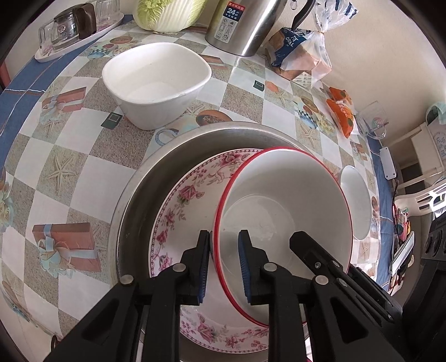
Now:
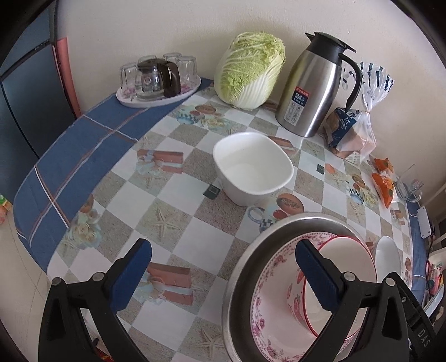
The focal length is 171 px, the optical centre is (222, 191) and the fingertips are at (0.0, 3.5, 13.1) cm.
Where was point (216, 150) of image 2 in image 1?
[111, 67]
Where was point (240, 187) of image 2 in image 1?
[136, 101]
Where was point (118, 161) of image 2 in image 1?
[25, 120]
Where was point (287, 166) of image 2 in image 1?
[202, 69]
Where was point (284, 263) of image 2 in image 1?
[200, 198]
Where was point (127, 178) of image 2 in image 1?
[31, 134]
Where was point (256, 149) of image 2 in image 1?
[169, 61]
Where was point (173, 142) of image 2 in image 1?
[78, 80]
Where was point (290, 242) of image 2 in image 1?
[203, 164]
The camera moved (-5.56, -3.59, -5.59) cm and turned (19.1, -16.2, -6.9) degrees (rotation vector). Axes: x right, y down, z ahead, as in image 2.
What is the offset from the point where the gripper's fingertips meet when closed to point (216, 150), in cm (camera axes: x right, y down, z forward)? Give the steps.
In image 1: (111, 67)
Lens distortion: too large to triangulate
Estimated depth: about 23.4 cm
Right of the camera = (x - centre x) * depth / focal length = (216 - 222) * 23.4 / 171 = -0.8 cm
Down from the camera = (y - centre y) * depth / focal length = (150 - 191) * 23.4 / 171 = -5.6 cm
Offset = (right, down, depth) - fingertips = (-0.8, -5.6, 23.4) - (0.0, 3.5, 13.1) = (-0.8, -9.1, 10.3) cm
If I closed now, would that point be between the fingertips? no
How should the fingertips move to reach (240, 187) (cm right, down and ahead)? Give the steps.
In image 1: (136, 101)
Lens distortion: too large to triangulate
Estimated depth: about 20.3 cm
Right of the camera = (x - centre x) * depth / focal length = (240 - 222) * 20.3 / 171 = 2.1 cm
Down from the camera = (y - centre y) * depth / focal length = (187 - 191) * 20.3 / 171 = -0.5 cm
Offset = (right, down, depth) - fingertips = (2.1, -0.5, 20.3) - (0.0, 3.5, 13.1) = (2.1, -4.0, 7.2) cm
If I closed now, would that point be between the fingertips? no
